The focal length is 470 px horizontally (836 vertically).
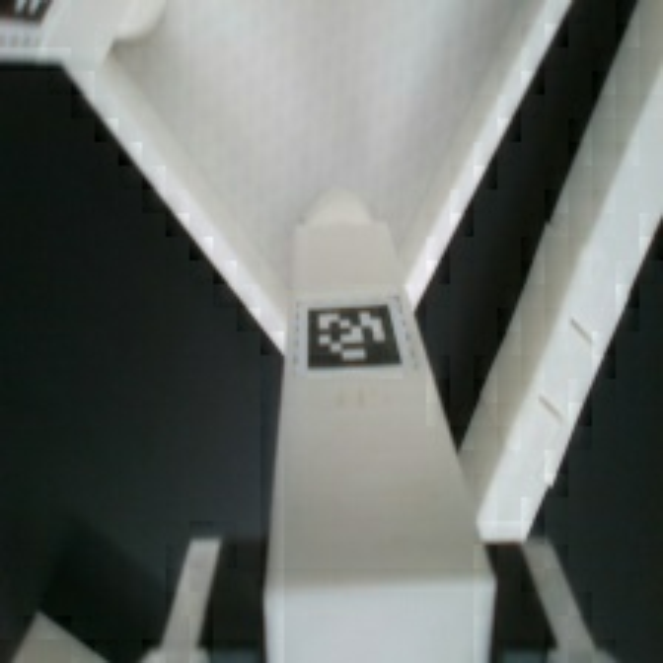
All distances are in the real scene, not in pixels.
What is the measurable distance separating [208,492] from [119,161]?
0.090 meters

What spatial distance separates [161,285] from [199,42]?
0.194 feet

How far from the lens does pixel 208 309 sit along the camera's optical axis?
0.203 metres

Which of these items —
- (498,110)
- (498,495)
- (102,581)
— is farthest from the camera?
(102,581)

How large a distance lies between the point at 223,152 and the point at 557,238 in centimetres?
13.8

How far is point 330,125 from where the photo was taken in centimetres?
18.9

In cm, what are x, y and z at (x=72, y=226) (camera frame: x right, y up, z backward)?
(-10.9, 2.3, -19.5)

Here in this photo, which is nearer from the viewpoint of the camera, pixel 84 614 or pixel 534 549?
pixel 534 549

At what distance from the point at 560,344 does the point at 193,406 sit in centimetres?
15.3

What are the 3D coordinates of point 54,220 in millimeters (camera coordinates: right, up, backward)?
(-116, 25, -194)

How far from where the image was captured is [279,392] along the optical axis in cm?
21.1

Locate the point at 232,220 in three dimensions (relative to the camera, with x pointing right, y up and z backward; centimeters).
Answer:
(-4.2, 2.4, -19.0)

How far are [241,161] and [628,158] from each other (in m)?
0.145

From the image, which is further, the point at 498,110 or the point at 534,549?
the point at 498,110

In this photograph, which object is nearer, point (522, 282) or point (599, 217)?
point (599, 217)

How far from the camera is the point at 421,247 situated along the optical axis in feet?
0.568

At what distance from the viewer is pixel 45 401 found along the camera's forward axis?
20.7 cm

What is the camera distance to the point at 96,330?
202mm

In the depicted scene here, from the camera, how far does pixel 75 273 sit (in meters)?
0.198

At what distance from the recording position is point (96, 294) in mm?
200

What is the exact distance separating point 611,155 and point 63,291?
22.1 cm

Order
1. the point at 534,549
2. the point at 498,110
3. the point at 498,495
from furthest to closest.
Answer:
1. the point at 498,495
2. the point at 498,110
3. the point at 534,549

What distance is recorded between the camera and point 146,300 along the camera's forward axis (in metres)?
0.201
